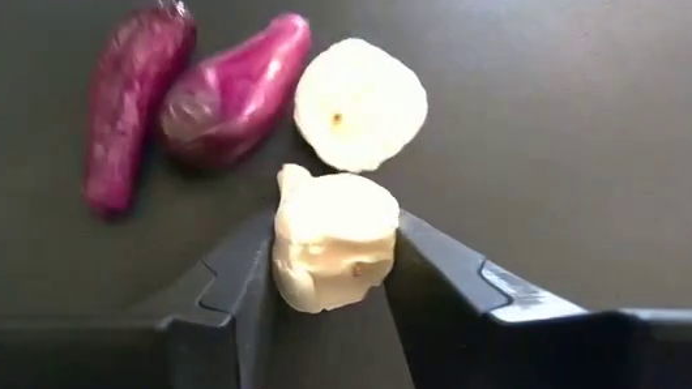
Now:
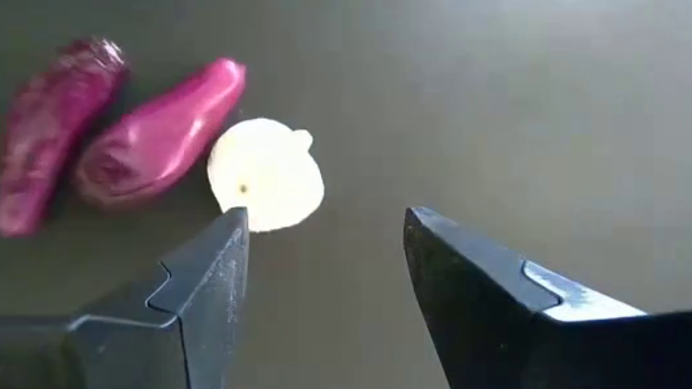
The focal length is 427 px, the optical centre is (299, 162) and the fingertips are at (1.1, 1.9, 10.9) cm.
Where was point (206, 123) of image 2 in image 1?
[282, 68]
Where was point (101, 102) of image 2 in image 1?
[175, 55]
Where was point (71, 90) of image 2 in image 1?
[146, 43]
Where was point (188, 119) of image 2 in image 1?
[262, 63]
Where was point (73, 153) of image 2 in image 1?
[155, 110]
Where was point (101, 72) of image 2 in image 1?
[172, 24]
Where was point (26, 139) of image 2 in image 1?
[111, 94]
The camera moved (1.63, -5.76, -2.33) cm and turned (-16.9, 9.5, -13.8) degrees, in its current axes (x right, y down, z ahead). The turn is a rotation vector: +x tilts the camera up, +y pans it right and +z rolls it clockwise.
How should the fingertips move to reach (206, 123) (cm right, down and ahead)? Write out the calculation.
Same point in image 1: (282, 68)
Lens distortion: small
Corrected for the turn = (282, 68) rotated by (16.9, -9.5, 13.8) degrees = (247, -91)
Shift in y = -91 − 123 = -214 px
Pixels from centre = -91 − 162 = -253 px
Depth = (focal length × move down − pixels from centre × move ahead) / shift = (427 × (-5.76) − (-253) × (-2.33)) / (-214) = (-2459.52 − 589.49) / (-214) = -3049.01 / (-214) = 14.2 cm
Right of the camera = (x − centre x) × depth / focal length = (206 − 299) × 14.2 / 427 = -3.1 cm
Down from the camera = (y − centre y) × depth / focal length = (123 − 162) × 14.2 / 427 = -1.3 cm
From the fingertips = (right, down, depth) − fingertips = (-3.1, -1.3, 14.2) − (1.1, 1.9, 10.9) = (-4.2, -3.2, 3.3) cm
Between the fingers? no
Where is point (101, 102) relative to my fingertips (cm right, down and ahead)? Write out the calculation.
Same point in image 1: (175, 55)
Lens distortion: small
Corrected for the turn = (175, 55) rotated by (16.9, -9.5, 13.8) degrees = (122, -150)
Shift in y = -150 − 102 = -252 px
Pixels from centre = -150 − 162 = -312 px
Depth = (focal length × move down − pixels from centre × move ahead) / shift = (427 × (-5.76) − (-312) × (-2.33)) / (-252) = (-2459.52 − 726.96) / (-252) = -3186.48 / (-252) = 12.6 cm
Right of the camera = (x − centre x) × depth / focal length = (101 − 299) × 12.6 / 427 = -5.8 cm
Down from the camera = (y − centre y) × depth / focal length = (102 − 162) × 12.6 / 427 = -1.8 cm
From the fingertips = (right, down, depth) − fingertips = (-5.8, -1.8, 12.6) − (1.1, 1.9, 10.9) = (-6.9, -3.7, 1.7) cm
Between the fingers? no
